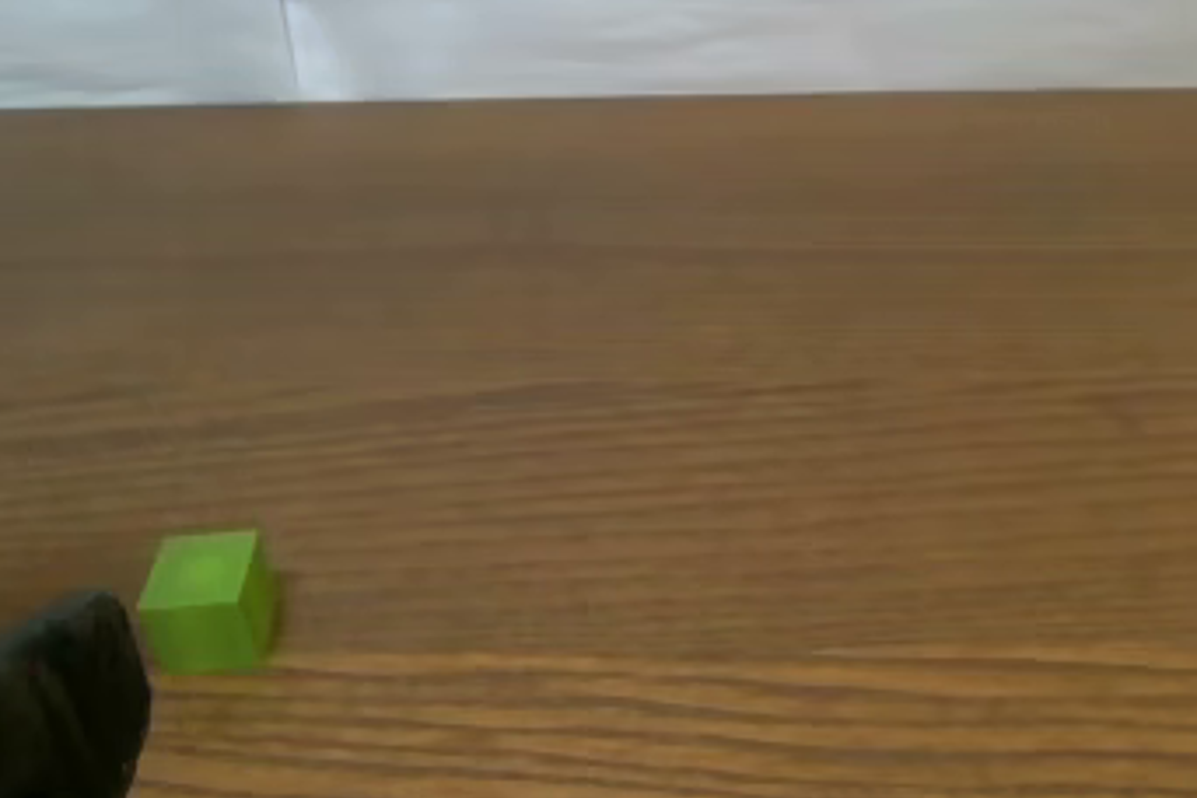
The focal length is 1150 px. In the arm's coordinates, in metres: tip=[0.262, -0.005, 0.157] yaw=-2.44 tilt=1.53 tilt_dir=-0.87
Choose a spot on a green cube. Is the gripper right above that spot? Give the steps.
Green cube: pixel (215, 589)
Going straight down, the gripper lands: below the picture
Gap right in the picture ≈ -0.132 m
Gap up in the picture ≈ 0.146 m
Picture right, in the arm's axes = (cos(yaw), sin(yaw)) = (cos(-2.44), sin(-2.44)) = (-0.764, -0.645)
Picture up, in the arm's axes = (-sin(yaw), cos(yaw)) = (0.645, -0.764)
Move = gap right * picture right + gap up * picture up = -0.132 * (-0.764, -0.645) + 0.146 * (0.645, -0.764) = (0.195, -0.026) m
Goal = tip + move = (0.262, -0.005) + (0.195, -0.026) = (0.457, -0.031) m
Length of the move = sqrt(0.195^2 + (-0.026)^2) = 0.197 m
Lined up (within 0.02 m)? 0.197 >= 0.02, so no
